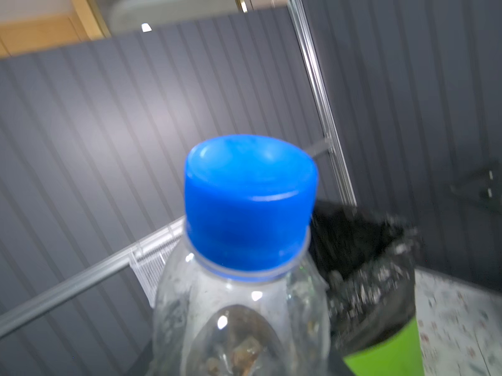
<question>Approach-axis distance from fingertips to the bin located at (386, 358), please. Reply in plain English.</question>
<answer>The remaining forward travel before the fingers are even with the bin located at (386, 358) is 12.6 centimetres.</answer>
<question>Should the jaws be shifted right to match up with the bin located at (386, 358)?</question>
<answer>yes</answer>
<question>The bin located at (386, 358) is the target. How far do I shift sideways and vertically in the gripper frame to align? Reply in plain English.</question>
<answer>To center the bin located at (386, 358) on the tool axis, the gripper moves 24.3 centimetres right and 29.7 centimetres down.</answer>
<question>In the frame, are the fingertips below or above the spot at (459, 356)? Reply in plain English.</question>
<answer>The fingertips appear above the spot at (459, 356) in the frame.</answer>
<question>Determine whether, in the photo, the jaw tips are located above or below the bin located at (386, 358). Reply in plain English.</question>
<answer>In the photo, the jaw tips are above the bin located at (386, 358).</answer>
